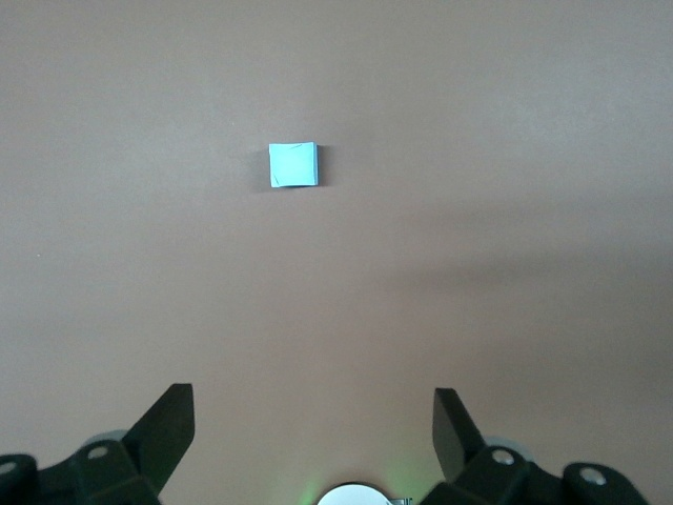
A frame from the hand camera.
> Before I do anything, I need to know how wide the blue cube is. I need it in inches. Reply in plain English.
About 2.6 inches, judging by the image.
